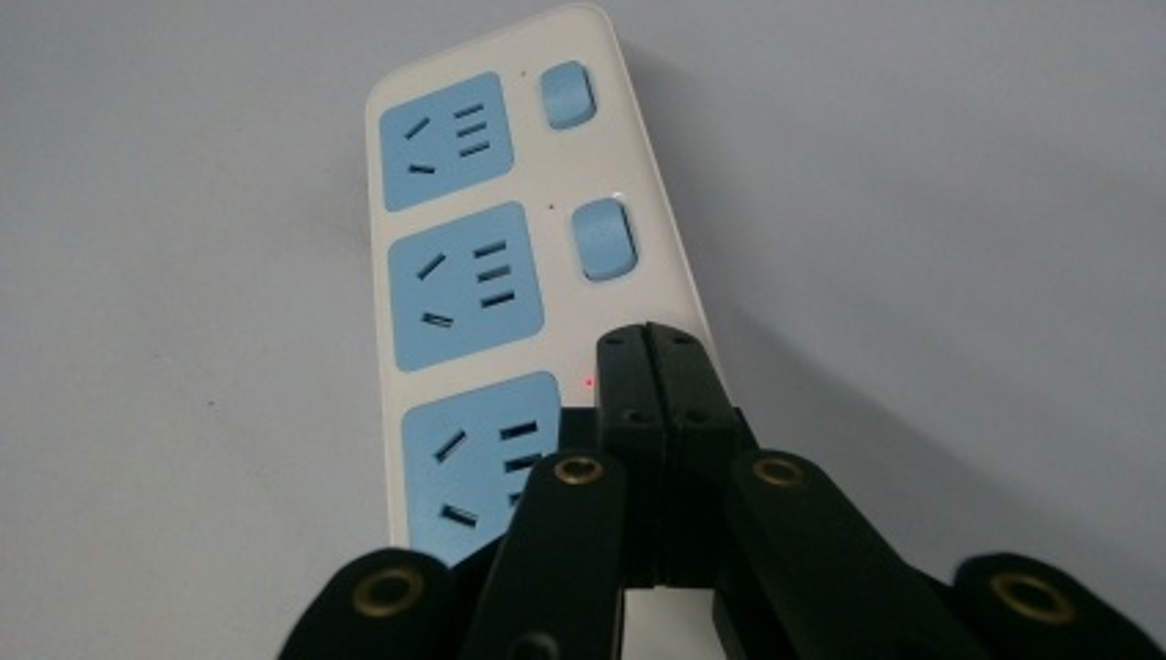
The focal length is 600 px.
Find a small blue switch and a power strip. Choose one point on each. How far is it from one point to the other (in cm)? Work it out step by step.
Small blue switch: at (606, 243), depth ~ 12.5 cm
Power strip: at (529, 254), depth ~ 13.0 cm
Gap across the image ~ 1.7 cm
Depth gap = 13.0 - 12.5 = 0.5 cm
Straight-line distance = sqrt(gap across the image**2 + depth gap**2) = sqrt(1.7**2 + 0.5**2) = 1.8 cm
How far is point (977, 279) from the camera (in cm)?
13.2
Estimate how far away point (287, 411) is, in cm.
16.6
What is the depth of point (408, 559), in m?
0.060
